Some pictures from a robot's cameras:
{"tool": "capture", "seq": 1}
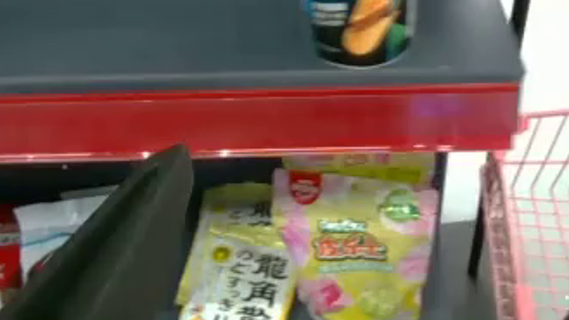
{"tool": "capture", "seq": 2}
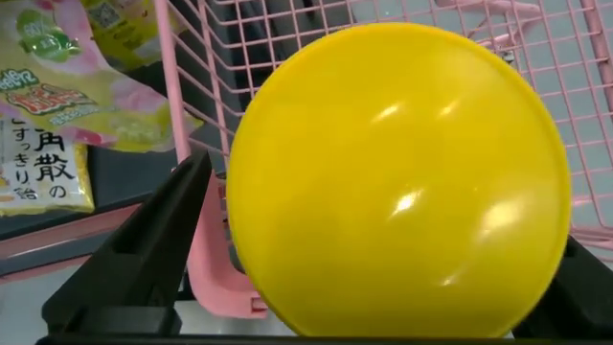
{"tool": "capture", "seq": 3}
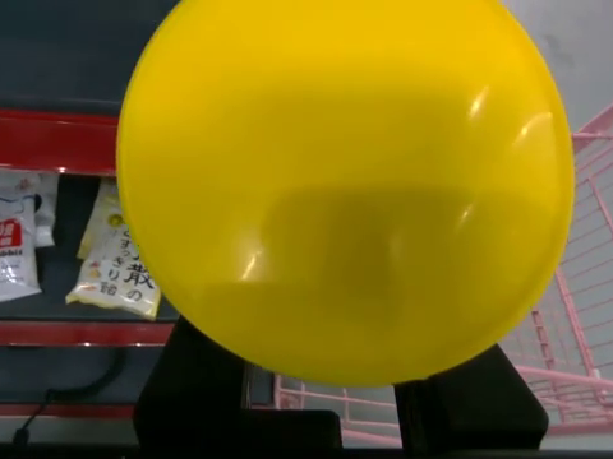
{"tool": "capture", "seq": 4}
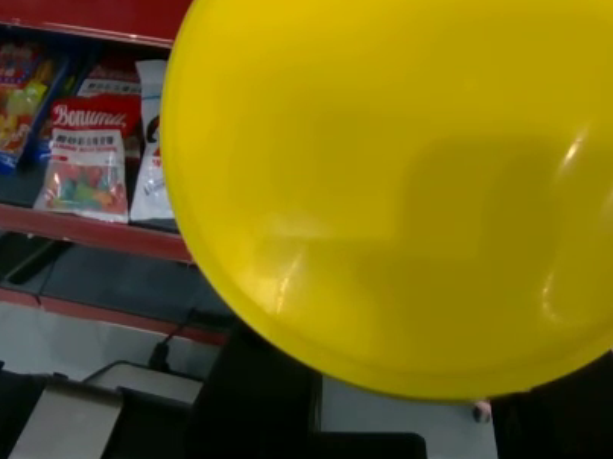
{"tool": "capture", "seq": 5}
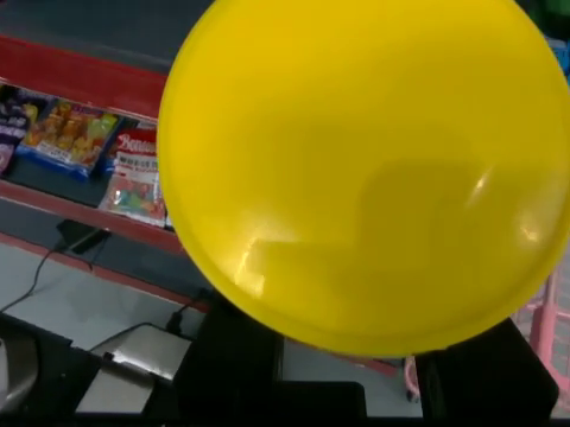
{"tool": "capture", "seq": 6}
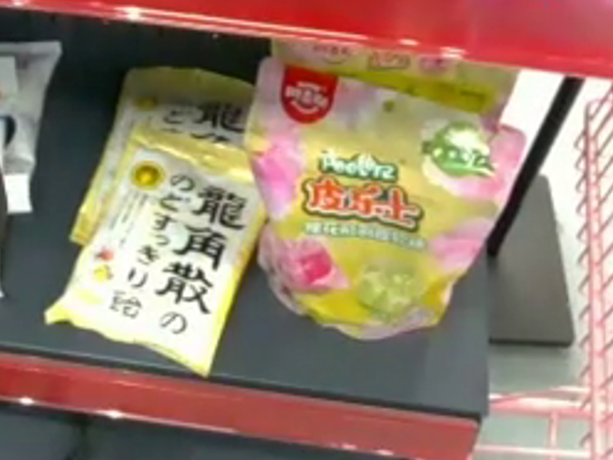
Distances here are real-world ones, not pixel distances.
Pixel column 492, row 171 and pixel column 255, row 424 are 27 cm apart.
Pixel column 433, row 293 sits 59 cm from the camera.
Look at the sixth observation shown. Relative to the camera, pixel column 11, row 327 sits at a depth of 61 cm.
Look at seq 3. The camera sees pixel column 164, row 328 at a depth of 62 cm.
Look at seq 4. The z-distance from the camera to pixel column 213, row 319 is 106 cm.
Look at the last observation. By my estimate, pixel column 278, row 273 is 62 cm from the camera.
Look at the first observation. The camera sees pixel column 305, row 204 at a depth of 60 cm.
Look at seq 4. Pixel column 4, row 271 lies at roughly 110 cm from the camera.
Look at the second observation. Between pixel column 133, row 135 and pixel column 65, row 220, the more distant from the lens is pixel column 65, row 220.
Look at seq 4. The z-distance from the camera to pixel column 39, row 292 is 112 cm.
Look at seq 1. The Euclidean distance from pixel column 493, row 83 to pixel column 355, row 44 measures 8 cm.
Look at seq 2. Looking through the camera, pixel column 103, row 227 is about 42 cm away.
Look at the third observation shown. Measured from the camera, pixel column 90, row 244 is 63 cm away.
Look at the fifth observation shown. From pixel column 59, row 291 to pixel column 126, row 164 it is 67 cm.
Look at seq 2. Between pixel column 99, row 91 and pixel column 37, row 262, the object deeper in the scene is pixel column 37, row 262.
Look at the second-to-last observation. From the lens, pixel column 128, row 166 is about 72 cm away.
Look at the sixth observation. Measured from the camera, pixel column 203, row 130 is 70 cm away.
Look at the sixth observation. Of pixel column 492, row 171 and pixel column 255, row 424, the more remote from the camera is pixel column 255, row 424.
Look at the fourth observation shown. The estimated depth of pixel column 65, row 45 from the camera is 77 cm.
